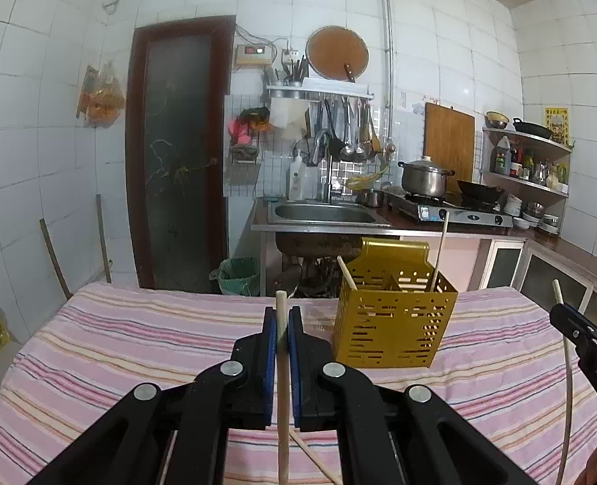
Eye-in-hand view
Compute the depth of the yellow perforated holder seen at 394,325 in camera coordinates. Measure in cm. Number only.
33.2

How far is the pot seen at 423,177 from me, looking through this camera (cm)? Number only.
122.4

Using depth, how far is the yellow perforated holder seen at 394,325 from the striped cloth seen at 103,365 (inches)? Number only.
15.7

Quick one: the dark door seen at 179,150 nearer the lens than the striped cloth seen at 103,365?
No.

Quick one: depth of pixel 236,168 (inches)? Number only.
59.1

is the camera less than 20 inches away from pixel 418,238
No.

